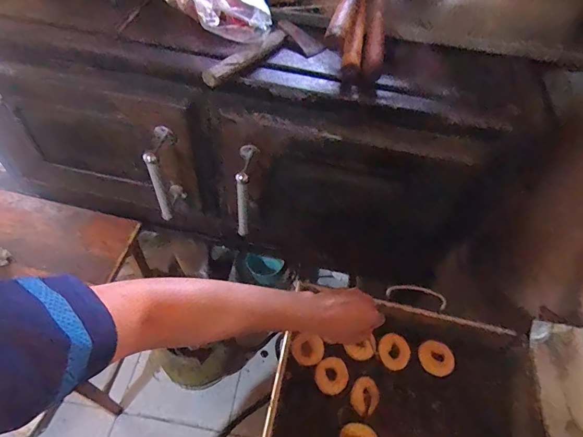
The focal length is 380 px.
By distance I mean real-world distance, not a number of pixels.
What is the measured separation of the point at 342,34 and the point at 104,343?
1.907 feet

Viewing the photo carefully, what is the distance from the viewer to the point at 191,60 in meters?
0.752

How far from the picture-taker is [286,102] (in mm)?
696

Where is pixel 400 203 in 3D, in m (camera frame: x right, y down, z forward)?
(0.299, -0.041, 1.049)

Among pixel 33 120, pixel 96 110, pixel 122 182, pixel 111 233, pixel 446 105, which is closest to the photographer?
pixel 446 105

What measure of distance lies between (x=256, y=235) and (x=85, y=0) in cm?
65.8

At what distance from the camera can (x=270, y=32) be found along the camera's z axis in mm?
710

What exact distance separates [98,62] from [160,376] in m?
1.179

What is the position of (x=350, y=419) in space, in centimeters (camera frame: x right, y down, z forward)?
(11.4, 38.7, 73.6)

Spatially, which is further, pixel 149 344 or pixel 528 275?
pixel 528 275

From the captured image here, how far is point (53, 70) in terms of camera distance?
28.33 inches

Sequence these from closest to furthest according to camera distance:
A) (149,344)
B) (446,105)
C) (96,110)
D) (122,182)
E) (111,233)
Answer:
(149,344) → (446,105) → (96,110) → (122,182) → (111,233)

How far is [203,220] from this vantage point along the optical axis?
3.313ft

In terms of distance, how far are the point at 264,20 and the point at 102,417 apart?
4.628 ft

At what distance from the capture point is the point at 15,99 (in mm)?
801

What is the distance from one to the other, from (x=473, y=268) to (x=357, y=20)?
77.6 centimetres

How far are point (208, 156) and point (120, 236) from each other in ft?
1.320

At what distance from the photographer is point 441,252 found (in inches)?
44.72

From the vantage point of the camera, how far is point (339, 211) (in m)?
1.056

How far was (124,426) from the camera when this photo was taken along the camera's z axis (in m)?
1.375

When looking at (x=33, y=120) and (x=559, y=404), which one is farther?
(x=33, y=120)

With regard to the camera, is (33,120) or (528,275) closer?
(33,120)

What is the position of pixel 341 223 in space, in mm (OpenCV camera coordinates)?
(143, 16, 1085)
